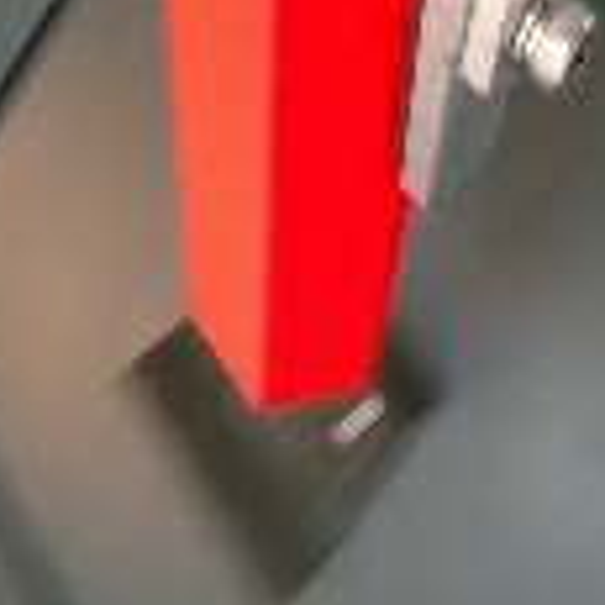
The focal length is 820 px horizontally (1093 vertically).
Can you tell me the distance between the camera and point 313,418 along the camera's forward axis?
1.379 ft

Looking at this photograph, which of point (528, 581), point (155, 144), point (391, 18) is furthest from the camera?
point (155, 144)

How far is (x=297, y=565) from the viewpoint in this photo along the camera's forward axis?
1.324ft

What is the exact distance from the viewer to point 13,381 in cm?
49.7

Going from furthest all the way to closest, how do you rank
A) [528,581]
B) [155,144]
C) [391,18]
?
[155,144], [528,581], [391,18]

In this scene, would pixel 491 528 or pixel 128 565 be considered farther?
pixel 128 565

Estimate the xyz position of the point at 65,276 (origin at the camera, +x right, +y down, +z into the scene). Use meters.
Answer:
(-0.140, -0.012, 0.484)

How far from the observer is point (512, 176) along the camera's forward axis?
39.3 cm

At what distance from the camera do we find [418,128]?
0.13 metres

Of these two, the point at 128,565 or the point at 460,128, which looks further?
the point at 128,565

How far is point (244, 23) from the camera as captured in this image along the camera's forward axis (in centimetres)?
11.9

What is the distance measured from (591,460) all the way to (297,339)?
0.829 feet

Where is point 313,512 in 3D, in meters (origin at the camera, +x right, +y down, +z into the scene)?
(0.005, 0.077, 0.418)

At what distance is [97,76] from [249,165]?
0.37m

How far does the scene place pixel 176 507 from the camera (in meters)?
0.46

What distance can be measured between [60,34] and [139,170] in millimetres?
88

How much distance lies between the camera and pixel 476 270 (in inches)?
15.70

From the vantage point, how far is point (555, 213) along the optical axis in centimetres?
38.6

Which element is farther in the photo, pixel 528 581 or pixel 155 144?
pixel 155 144

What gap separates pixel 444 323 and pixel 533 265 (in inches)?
1.86

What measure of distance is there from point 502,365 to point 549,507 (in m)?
0.05

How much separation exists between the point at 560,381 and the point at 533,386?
0.01m

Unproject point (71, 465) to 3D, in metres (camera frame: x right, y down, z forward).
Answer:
(-0.134, 0.070, 0.480)
